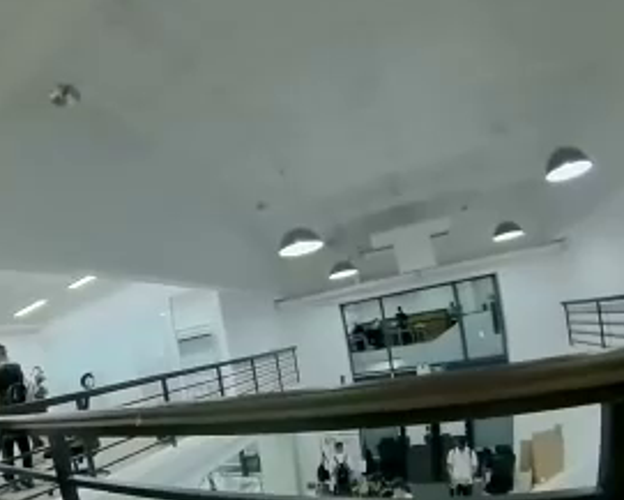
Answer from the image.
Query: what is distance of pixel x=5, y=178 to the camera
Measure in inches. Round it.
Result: 84
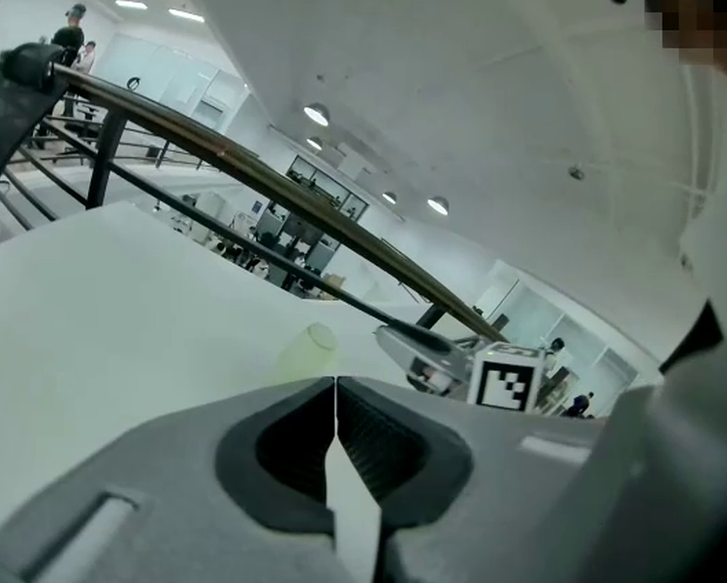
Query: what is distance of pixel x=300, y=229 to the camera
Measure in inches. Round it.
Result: 277
